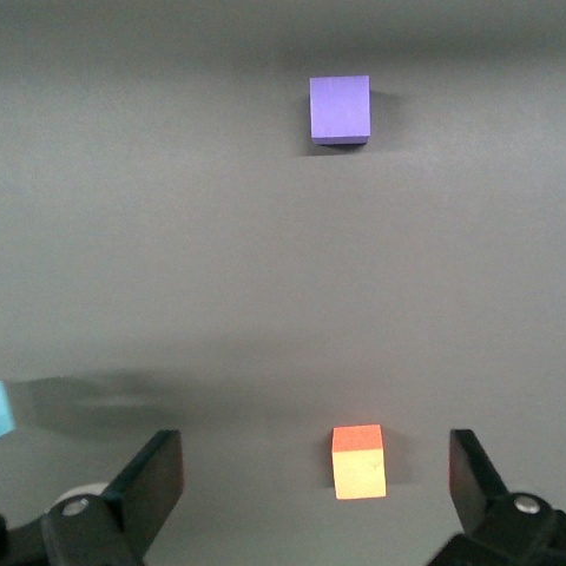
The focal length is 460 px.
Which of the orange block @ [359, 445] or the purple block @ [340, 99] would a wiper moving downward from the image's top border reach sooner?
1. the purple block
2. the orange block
1.
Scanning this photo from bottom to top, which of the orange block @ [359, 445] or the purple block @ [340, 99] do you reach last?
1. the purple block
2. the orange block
1.
